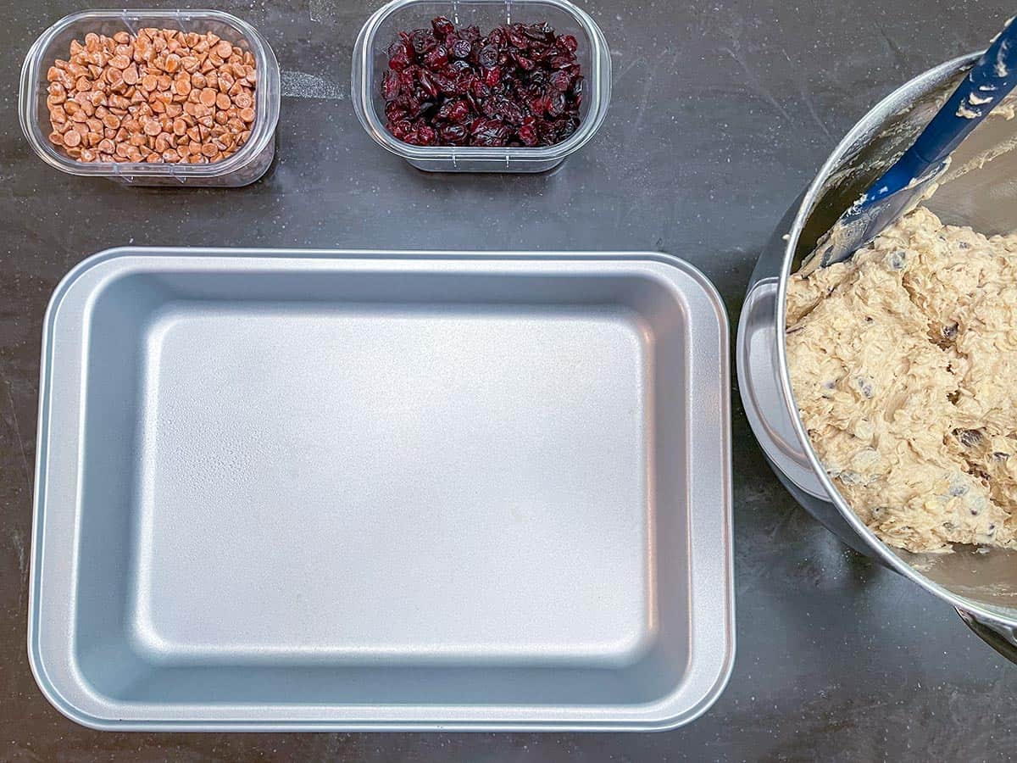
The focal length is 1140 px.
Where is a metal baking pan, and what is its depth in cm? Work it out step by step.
Pixel: (385, 492)
Endpoints: (39, 492), (730, 492)
Size in the image = 730 − 39 = 691 px
True size ≈ 35.6 cm
Depth = focal length × true size / size in the image = 1140 × 35.6 / 691 = 58.7 cm
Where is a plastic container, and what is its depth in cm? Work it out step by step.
Pixel: (147, 171)
Endpoints: (22, 75), (276, 116)
Size in the image = √((276 − 22)² + (116 − 75)²) = 257 px
True size ≈ 13.0 cm
Depth = focal length × true size / size in the image = 1140 × 13.0 / 257 = 57.7 cm
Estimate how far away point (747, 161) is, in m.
0.598
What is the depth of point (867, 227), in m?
0.529
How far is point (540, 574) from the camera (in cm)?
58.7
